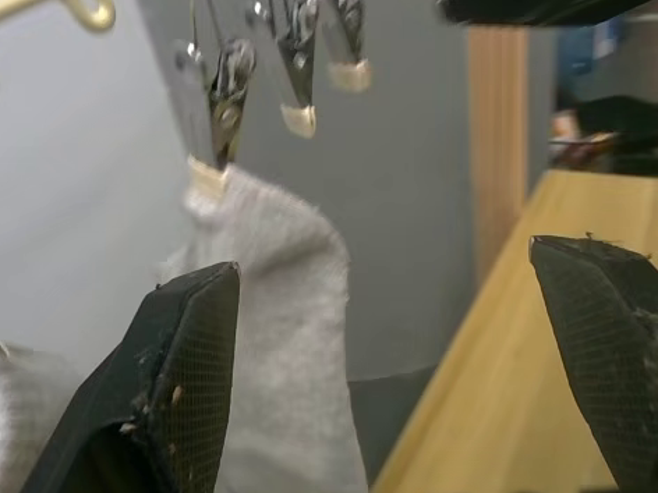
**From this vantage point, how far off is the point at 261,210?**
153 mm

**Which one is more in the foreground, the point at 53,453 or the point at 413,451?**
the point at 53,453

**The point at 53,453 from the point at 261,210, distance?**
97 mm

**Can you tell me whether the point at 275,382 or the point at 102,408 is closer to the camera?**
the point at 102,408

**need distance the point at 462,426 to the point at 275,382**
184 mm

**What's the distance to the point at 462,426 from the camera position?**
322 mm

